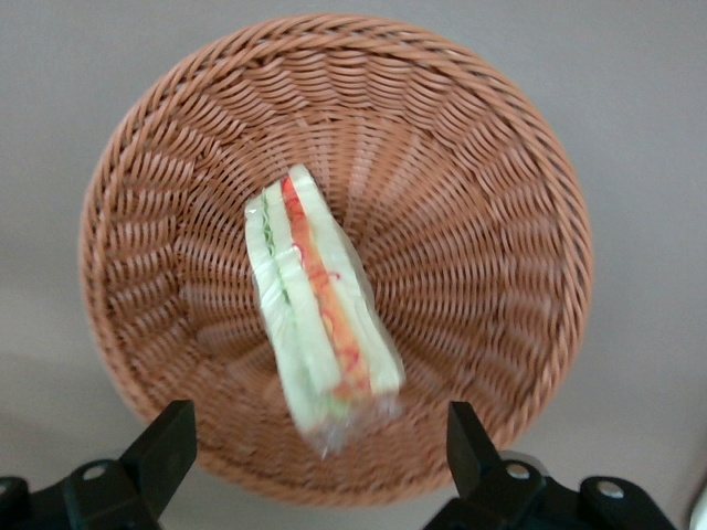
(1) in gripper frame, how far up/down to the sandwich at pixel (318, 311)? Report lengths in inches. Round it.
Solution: 1 in up
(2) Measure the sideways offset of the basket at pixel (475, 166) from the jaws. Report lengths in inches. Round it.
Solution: 3 in to the right
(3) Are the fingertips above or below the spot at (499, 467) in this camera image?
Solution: Above
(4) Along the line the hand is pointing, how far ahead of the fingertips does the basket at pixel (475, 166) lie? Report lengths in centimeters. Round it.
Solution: Approx. 12 cm
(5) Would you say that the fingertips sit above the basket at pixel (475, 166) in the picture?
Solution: No
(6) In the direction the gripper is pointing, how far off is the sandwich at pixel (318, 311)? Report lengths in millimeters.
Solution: Approx. 38 mm
